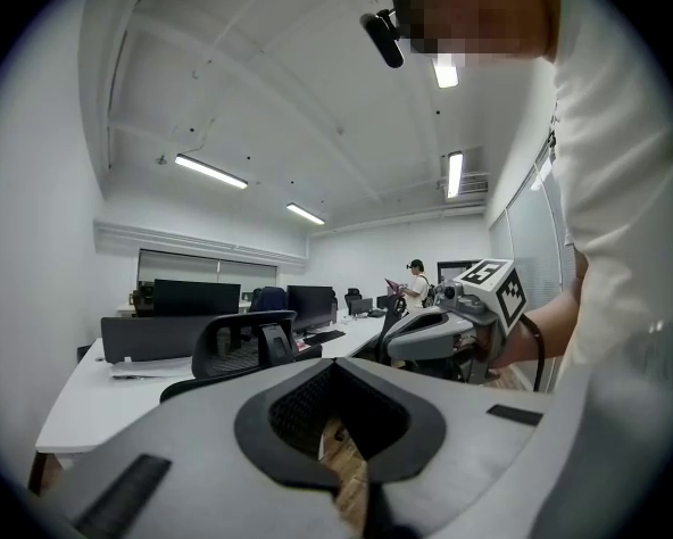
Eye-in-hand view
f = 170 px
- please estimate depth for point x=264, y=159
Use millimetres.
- 3006 millimetres.
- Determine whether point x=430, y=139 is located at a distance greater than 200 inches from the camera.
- No.
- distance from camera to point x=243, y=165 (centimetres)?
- 306.8 centimetres.
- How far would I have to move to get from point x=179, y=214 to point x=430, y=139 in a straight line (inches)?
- 216.7 inches.
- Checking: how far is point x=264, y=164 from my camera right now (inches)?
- 123.5 inches.
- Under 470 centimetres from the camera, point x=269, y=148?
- Yes.
